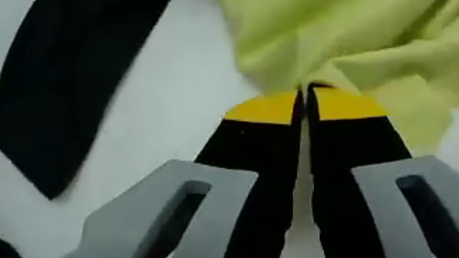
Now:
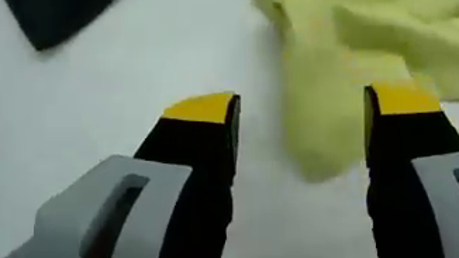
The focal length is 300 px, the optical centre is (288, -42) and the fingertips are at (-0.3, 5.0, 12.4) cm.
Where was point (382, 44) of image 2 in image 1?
[395, 73]
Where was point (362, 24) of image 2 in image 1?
[369, 63]
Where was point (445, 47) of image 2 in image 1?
out of view
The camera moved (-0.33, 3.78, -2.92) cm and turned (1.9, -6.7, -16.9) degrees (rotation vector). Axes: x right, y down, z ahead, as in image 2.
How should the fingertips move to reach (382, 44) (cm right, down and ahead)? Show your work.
Same point in image 1: (395, 73)
Lens distortion: too large to triangulate
Depth ≈ 17.3 cm
Right of the camera ≈ 5.8 cm
Down from the camera ≈ 5.3 cm
Offset = (right, down, depth) − fingertips = (5.8, 5.3, 17.3) − (-0.3, 5.0, 12.4) = (6.1, 0.3, 4.9) cm
Between the fingers? no
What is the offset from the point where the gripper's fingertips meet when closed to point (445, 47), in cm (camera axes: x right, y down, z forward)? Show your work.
Same point in image 1: out of view, so can't triangulate
Depth ≈ 17.5 cm
Right of the camera ≈ 10.6 cm
Down from the camera ≈ 6.0 cm
Offset = (right, down, depth) − fingertips = (10.6, 6.0, 17.5) − (-0.3, 5.0, 12.4) = (10.9, 1.0, 5.1) cm
Between the fingers? no
